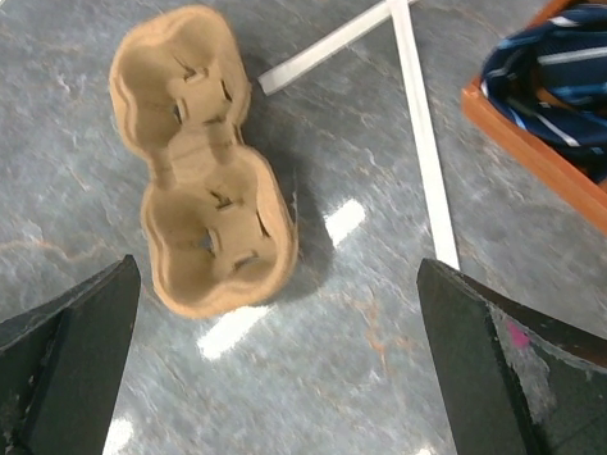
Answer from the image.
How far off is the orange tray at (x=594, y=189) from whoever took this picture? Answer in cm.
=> The depth is 26.0 centimeters.
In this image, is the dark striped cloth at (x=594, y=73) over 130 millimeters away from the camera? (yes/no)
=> yes
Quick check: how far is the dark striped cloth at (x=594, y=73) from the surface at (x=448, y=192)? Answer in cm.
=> Approximately 11.0 centimeters.
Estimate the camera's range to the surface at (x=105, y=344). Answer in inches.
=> Around 4.8 inches.
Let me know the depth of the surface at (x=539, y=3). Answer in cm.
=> Its depth is about 31.9 centimeters.
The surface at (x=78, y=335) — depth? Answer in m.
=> Approximately 0.105 meters.
